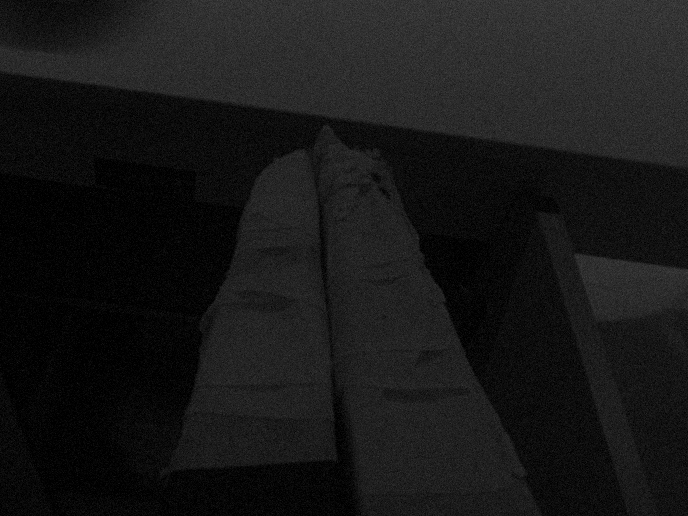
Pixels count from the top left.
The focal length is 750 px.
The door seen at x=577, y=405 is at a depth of 41 cm.
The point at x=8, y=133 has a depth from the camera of 45 cm.
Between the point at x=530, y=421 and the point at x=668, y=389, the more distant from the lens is the point at x=668, y=389.
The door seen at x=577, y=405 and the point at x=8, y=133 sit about 37 cm from each other.
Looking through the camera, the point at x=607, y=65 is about 50 cm away.
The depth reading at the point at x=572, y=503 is 41 cm.
